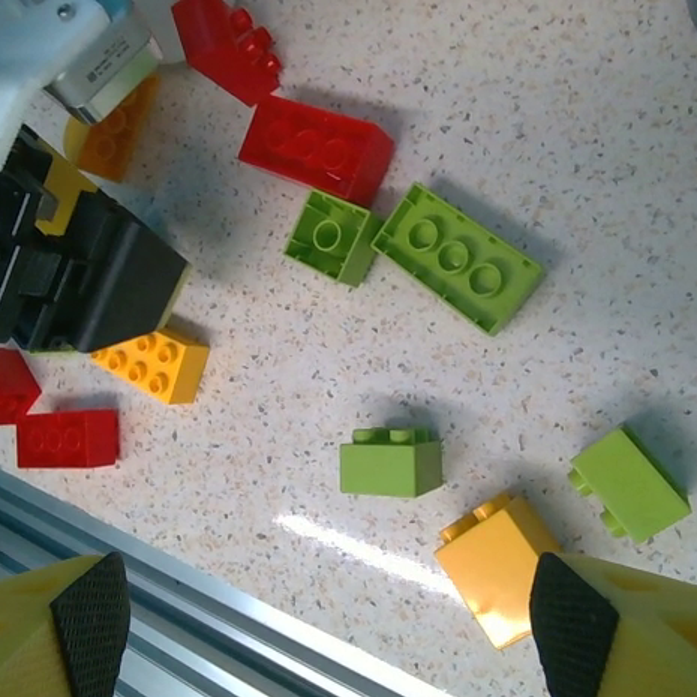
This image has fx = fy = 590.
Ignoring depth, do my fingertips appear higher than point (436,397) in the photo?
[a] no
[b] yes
[a] no
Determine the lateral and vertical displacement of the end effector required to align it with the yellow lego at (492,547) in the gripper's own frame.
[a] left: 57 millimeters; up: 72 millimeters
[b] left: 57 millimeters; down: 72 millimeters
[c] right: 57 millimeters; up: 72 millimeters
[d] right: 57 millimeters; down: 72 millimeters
[d] right: 57 millimeters; down: 72 millimeters
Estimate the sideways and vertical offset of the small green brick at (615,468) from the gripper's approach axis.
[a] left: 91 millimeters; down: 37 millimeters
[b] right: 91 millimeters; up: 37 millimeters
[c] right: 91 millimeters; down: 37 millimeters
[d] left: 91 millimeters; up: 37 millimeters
[c] right: 91 millimeters; down: 37 millimeters
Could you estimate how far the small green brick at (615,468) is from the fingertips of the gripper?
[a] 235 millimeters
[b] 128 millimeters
[b] 128 millimeters
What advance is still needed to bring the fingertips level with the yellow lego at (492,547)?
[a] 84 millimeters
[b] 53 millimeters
[a] 84 millimeters
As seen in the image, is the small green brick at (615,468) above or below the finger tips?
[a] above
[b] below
[a] above
